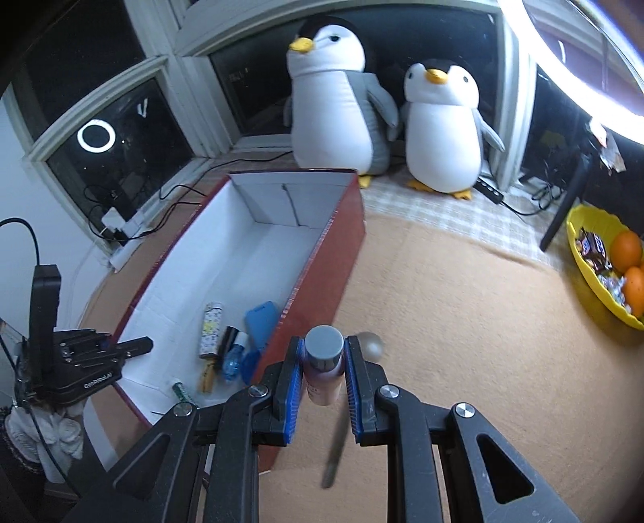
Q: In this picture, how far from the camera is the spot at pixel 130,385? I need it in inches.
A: About 7.8 inches from the camera.
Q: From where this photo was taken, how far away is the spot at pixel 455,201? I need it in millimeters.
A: That's 339 millimeters.
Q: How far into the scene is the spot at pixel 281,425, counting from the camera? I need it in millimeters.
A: Looks like 66 millimeters.
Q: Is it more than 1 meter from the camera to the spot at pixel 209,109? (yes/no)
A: No.
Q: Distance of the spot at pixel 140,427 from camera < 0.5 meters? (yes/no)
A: Yes.
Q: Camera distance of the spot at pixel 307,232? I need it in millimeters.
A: 355 millimeters.
